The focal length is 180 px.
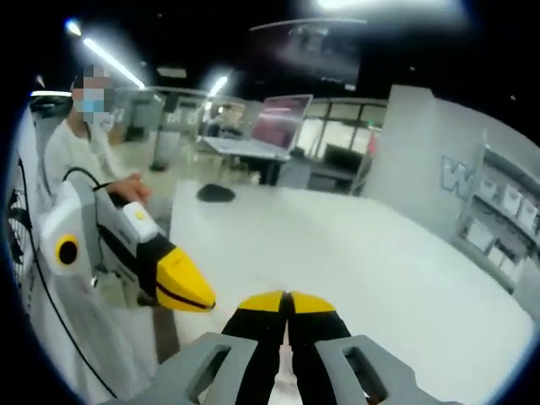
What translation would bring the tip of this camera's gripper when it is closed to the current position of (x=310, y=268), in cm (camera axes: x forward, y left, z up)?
(16.2, -3.9, -4.5)

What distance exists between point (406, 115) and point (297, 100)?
101.46 inches

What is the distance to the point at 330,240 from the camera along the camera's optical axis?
405 mm

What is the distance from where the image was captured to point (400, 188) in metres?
2.272

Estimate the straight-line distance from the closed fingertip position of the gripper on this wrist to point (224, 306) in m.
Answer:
0.106

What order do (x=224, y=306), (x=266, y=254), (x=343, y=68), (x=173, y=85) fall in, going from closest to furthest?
(x=224, y=306), (x=266, y=254), (x=343, y=68), (x=173, y=85)

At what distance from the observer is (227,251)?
0.890 feet

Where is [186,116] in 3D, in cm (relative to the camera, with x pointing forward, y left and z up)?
(380.2, 250.2, 247.9)

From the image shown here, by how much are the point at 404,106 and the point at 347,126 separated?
1.643m

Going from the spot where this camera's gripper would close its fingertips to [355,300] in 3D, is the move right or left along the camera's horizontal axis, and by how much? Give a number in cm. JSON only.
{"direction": "right", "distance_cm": 10.4}

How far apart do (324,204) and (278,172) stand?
282mm

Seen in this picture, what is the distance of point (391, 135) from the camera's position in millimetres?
2242

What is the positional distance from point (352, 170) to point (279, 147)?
2520 millimetres

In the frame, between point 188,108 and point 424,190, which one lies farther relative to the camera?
point 188,108

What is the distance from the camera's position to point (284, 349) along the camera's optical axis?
0.143 m

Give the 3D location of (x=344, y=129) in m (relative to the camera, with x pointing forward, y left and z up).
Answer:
(3.595, -1.433, 1.810)

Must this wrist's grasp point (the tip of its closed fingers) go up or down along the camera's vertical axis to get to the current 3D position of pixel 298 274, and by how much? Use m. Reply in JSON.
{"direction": "down", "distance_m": 0.047}

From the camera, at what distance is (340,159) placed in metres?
2.977

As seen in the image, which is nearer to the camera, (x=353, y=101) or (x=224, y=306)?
(x=224, y=306)

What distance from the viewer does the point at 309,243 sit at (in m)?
0.369

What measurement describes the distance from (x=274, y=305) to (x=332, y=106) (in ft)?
15.371

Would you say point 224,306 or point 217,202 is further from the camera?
point 217,202

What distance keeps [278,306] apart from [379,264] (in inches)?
14.08

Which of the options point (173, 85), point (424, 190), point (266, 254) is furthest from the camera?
point (173, 85)

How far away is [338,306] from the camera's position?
21.8cm

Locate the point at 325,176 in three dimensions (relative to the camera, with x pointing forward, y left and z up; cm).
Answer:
(240.0, -60.7, 45.1)

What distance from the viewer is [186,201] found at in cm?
38.5
